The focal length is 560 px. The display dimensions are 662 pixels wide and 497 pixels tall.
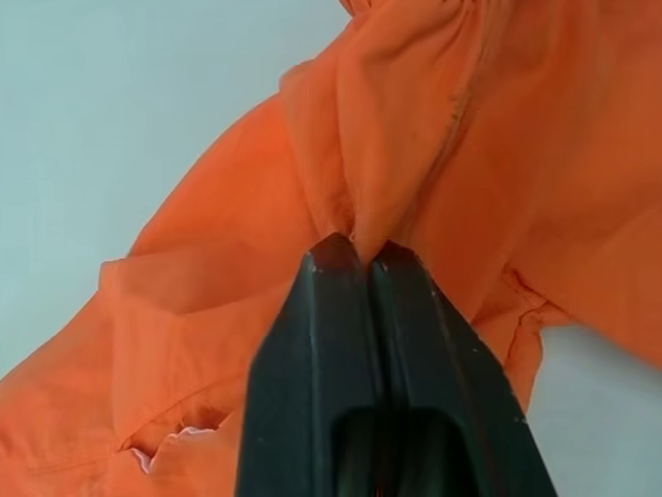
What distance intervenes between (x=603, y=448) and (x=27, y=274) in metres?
0.266

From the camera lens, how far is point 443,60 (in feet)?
0.340

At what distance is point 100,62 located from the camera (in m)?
0.292

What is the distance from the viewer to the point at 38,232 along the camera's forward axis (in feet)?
0.916

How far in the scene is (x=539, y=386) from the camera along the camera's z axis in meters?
0.205

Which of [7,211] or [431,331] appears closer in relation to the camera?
[431,331]

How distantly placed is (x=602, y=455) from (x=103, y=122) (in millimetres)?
267

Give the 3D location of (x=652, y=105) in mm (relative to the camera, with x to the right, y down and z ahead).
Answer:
(107, -48, 189)

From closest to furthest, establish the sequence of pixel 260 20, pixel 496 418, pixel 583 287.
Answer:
pixel 496 418
pixel 583 287
pixel 260 20

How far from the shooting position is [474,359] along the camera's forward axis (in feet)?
0.234

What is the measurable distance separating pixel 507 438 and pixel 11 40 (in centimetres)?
35.7

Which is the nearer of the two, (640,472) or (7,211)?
(640,472)

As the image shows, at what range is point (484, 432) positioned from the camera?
0.063 m

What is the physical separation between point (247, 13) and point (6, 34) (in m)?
0.160

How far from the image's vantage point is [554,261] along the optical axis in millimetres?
183

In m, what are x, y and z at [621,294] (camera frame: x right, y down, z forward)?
(0.091, 0.014, 0.179)

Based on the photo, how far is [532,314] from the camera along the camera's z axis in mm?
185

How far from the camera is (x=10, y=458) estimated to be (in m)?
0.178

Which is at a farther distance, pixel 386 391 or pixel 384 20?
pixel 384 20

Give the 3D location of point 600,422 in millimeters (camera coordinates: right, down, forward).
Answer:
(94, 61, 202)

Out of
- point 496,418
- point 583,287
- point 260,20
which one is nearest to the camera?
point 496,418

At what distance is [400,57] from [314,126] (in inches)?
0.79
